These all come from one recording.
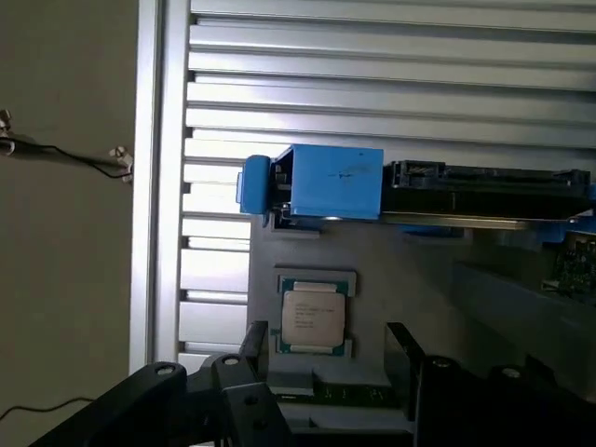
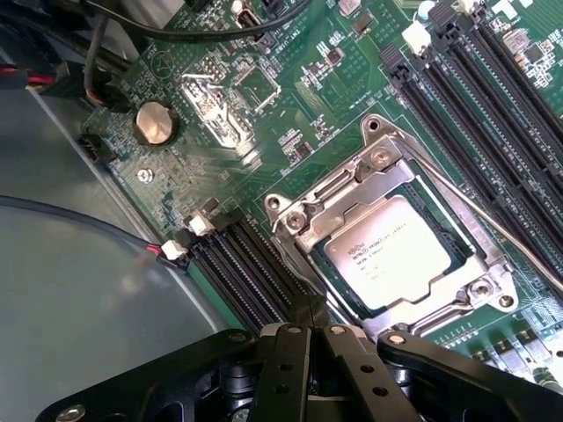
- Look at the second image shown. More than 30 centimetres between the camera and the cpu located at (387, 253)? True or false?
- false
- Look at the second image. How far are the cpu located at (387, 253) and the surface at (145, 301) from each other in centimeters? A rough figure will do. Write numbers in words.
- eleven centimetres
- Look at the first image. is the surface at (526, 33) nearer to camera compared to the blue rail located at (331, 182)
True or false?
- false
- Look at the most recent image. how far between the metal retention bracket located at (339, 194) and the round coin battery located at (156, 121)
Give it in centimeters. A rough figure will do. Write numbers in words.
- ten centimetres
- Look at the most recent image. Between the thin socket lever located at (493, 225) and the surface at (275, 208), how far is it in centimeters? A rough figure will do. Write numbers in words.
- nine centimetres
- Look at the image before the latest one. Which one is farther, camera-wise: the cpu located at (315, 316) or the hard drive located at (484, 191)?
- the cpu
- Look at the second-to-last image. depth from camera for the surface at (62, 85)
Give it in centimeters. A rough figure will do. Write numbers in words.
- one hundred five centimetres
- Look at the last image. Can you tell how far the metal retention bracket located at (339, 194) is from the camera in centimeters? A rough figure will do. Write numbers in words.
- fifteen centimetres
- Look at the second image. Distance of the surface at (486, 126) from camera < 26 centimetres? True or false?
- true
